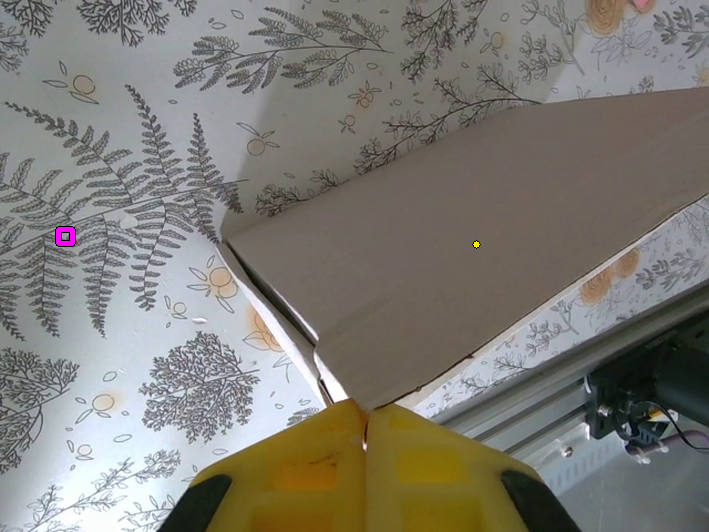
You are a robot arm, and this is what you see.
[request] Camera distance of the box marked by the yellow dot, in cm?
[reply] 13.6
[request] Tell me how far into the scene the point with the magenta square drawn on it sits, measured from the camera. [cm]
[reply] 18.4
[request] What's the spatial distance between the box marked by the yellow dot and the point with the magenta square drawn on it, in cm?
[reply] 17.1
